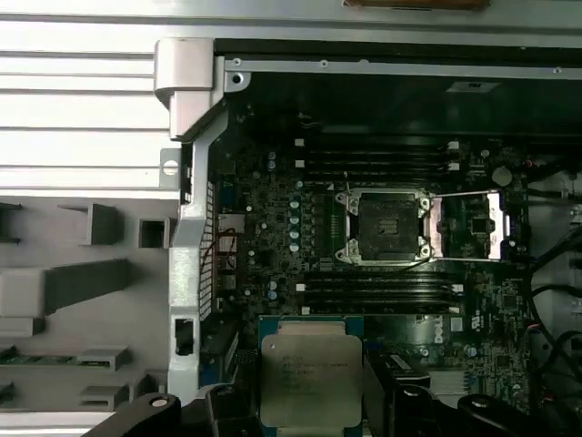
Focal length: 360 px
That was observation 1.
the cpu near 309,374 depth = 150mm.
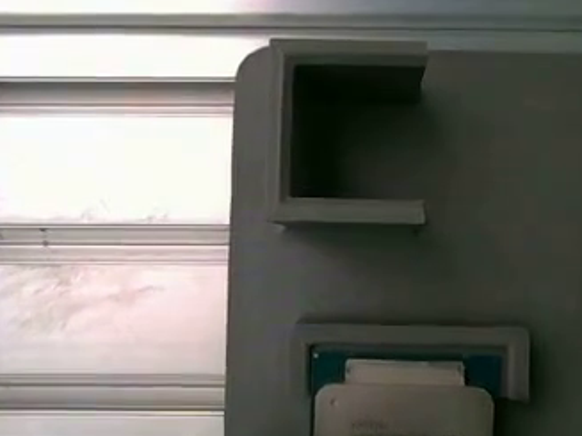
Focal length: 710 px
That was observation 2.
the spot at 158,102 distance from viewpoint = 199mm.
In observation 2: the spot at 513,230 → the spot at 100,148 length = 113mm.
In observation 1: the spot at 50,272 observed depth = 227mm.
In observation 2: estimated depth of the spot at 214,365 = 193mm.
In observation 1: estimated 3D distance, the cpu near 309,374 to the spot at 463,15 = 418mm.
